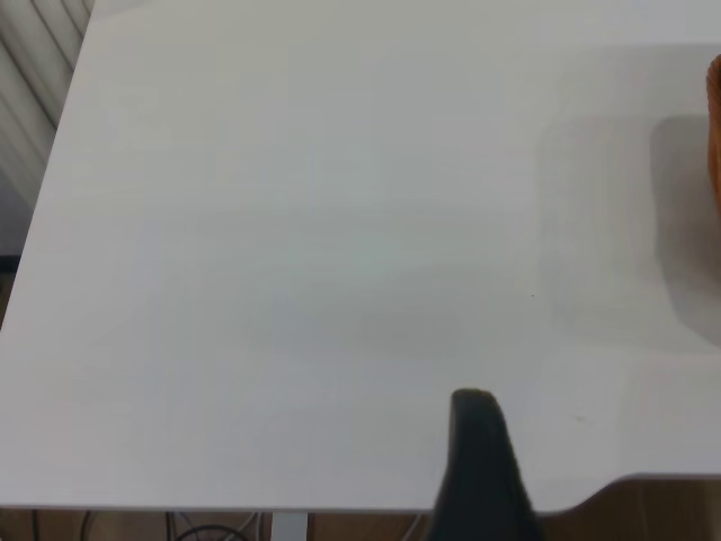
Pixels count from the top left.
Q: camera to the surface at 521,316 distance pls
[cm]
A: ~51.6cm.
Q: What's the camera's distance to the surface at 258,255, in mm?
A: ~547mm.
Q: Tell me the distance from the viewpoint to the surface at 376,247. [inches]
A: ~21.5in.
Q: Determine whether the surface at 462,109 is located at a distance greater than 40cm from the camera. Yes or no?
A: Yes.
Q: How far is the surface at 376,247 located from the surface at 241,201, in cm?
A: ~12.0cm.
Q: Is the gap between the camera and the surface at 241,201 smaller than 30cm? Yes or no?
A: No.
